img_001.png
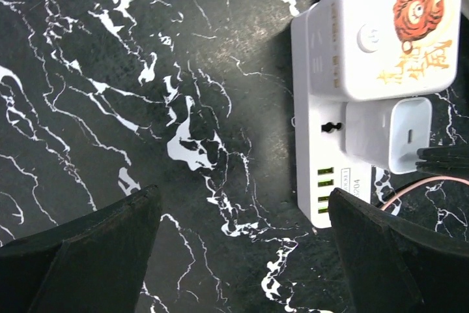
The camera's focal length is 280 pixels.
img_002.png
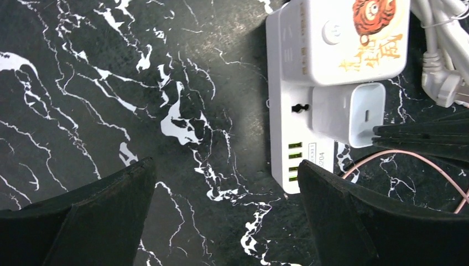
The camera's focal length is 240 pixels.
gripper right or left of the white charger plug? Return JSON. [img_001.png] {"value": "left"}
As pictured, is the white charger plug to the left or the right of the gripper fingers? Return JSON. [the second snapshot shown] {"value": "right"}
